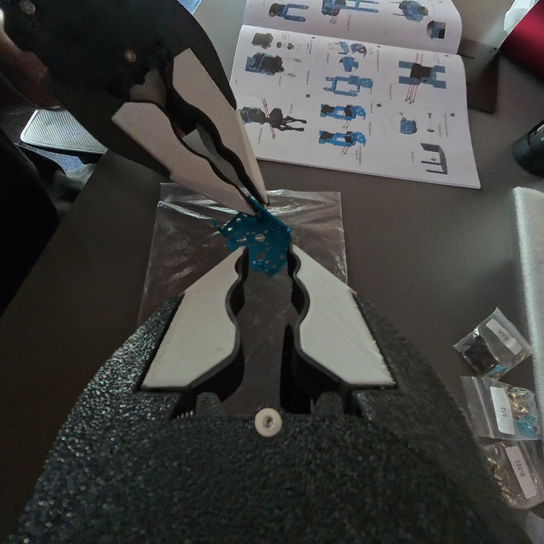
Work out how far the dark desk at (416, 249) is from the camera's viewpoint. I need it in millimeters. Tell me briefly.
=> Roughly 227 millimetres from the viewpoint.
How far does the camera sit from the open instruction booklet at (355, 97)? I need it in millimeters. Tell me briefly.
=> It's about 283 millimetres away.
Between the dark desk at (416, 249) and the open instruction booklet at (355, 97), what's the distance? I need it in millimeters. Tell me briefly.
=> 200 millimetres or so.
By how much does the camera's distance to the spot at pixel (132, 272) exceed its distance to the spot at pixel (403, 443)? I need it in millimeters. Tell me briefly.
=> That's about 154 millimetres.
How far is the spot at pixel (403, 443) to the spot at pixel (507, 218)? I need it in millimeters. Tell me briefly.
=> Somewhere around 305 millimetres.
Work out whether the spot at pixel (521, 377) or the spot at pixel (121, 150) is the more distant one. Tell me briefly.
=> The spot at pixel (521, 377) is further away.
